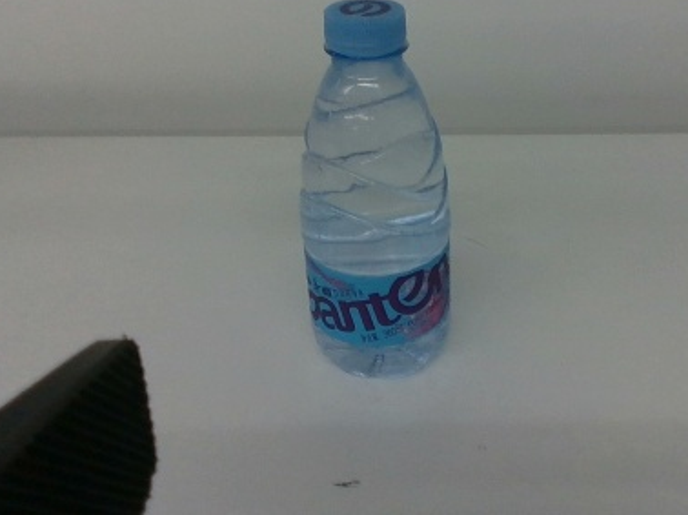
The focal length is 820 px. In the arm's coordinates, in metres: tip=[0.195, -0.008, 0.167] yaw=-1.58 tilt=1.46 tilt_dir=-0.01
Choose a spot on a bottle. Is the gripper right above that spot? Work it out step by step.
Bottle: at (375, 215)
Going straight down, the gripper lands: below the picture
Offset right in the picture ≈ -0.020 m
Offset up in the picture ≈ 0.189 m
Picture right, in the arm's axes = (cos(yaw), sin(yaw)) = (cos(-1.58), sin(-1.58)) = (-0.009, -1.000)
Picture up, in the arm's axes = (-sin(yaw), cos(yaw)) = (1.000, -0.009)
Move = offset right × picture right + offset up × picture up = -0.020 × (-0.009, -1.000) + 0.189 × (1.000, -0.009) = (0.189, 0.018) m
New position = tip + move = (0.195, -0.008) + (0.189, 0.018) = (0.384, 0.010) m
Distance to move = √(0.189² + 0.018²) = 0.190 m
Lined up (within 0.02 m)? 0.190 ≥ 0.02, so no
